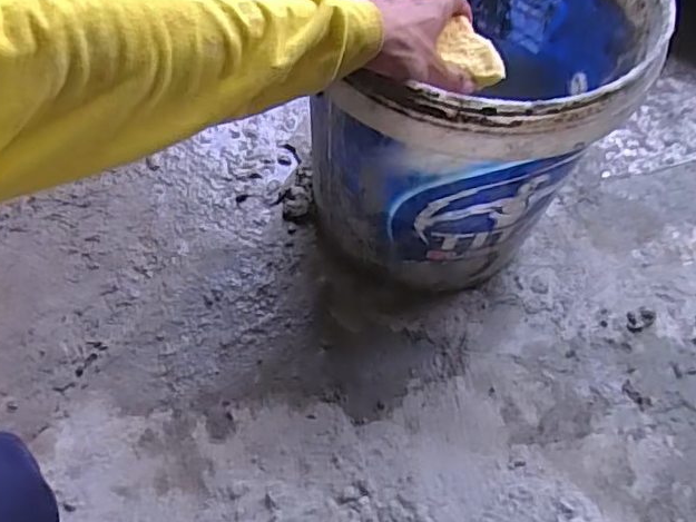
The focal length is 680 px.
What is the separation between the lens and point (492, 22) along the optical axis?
756 millimetres

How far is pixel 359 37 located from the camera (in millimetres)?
433

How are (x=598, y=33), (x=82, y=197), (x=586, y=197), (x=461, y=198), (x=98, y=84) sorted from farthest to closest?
(x=586, y=197), (x=82, y=197), (x=598, y=33), (x=461, y=198), (x=98, y=84)

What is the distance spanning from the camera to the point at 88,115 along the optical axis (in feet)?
1.036

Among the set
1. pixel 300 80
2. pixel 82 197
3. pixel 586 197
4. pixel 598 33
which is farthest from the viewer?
pixel 586 197

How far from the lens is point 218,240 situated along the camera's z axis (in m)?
0.761

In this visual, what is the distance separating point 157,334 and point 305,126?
334 millimetres

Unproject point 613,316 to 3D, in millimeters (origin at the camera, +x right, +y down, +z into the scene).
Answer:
(284, 58, 770)

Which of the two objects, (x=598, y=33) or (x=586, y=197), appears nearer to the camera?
(x=598, y=33)

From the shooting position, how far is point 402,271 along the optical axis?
718mm

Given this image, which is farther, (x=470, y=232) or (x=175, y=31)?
(x=470, y=232)

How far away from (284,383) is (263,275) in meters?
0.124

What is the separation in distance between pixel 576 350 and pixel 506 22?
1.180 feet

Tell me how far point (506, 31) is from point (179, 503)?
0.593 meters

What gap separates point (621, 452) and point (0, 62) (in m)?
0.649

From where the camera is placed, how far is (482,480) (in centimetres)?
63.3

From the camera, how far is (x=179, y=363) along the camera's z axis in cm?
68.4

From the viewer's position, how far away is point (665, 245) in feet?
2.711

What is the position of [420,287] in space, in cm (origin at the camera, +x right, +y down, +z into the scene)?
(7.7, 2.8, 75.7)

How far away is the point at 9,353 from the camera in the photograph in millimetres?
673

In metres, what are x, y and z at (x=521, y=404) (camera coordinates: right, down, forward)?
(0.171, 0.142, 0.710)

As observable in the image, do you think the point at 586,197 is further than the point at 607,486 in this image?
Yes
